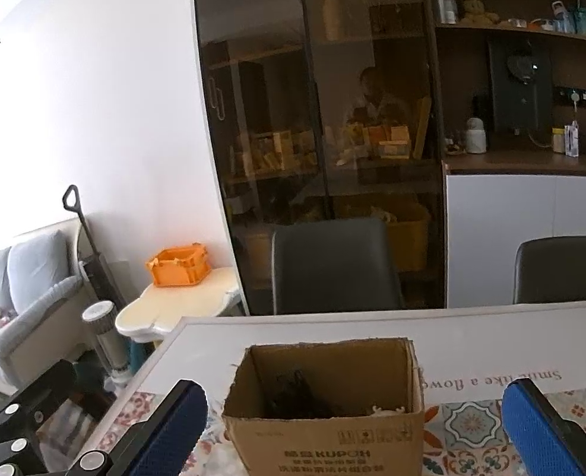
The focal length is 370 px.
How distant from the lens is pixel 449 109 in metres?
1.365

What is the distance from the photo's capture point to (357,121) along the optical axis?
126.1 cm

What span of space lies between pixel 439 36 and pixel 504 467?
150.5 centimetres

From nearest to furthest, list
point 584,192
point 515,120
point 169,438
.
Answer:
point 169,438, point 584,192, point 515,120

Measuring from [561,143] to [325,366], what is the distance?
134.1 cm

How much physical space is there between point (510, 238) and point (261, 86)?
103.2 centimetres

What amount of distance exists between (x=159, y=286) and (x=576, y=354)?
1.806 m

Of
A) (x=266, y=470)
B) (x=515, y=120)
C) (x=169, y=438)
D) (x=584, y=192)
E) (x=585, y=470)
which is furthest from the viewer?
(x=515, y=120)

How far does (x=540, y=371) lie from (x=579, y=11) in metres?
1.448

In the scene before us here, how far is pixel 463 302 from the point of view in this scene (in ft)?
3.932

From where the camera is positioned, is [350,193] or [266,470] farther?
[350,193]

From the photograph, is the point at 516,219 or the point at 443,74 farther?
the point at 443,74

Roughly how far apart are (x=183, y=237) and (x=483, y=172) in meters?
1.520

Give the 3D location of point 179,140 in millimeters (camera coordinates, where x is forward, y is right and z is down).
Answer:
(1787, -597, -507)

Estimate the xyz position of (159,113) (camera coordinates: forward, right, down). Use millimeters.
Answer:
(1769, -718, -660)

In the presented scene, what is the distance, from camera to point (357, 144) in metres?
1.289

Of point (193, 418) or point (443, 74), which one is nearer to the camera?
point (193, 418)

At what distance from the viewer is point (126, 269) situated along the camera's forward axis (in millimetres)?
2138

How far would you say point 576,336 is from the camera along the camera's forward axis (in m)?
0.559

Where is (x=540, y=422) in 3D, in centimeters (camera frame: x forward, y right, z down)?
(7.2, 6.5, 4.9)

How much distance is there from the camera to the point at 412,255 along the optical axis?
4.548ft

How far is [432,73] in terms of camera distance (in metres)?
1.082

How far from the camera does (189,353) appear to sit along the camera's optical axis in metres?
0.786
